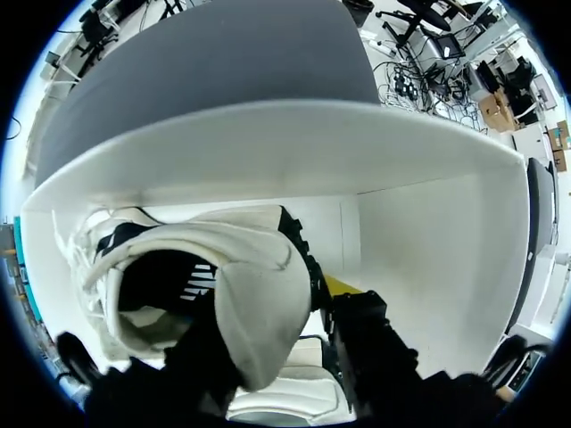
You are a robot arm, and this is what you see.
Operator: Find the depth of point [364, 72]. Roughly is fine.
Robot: I'd say 6 in.
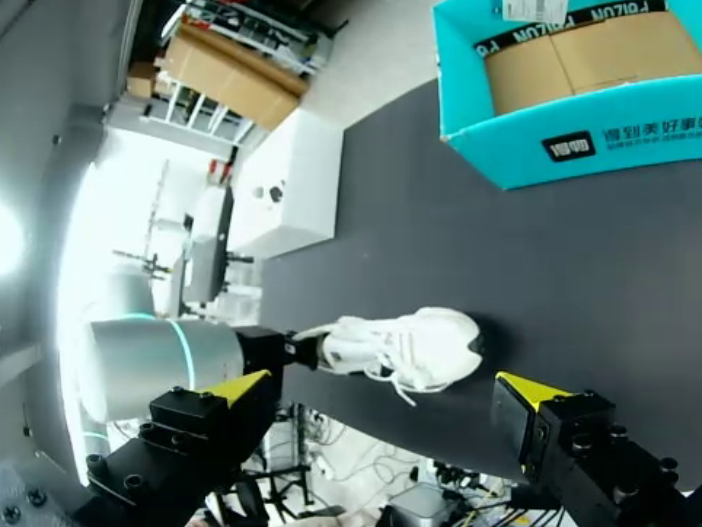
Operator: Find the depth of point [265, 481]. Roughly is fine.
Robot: I'd say 91 in.
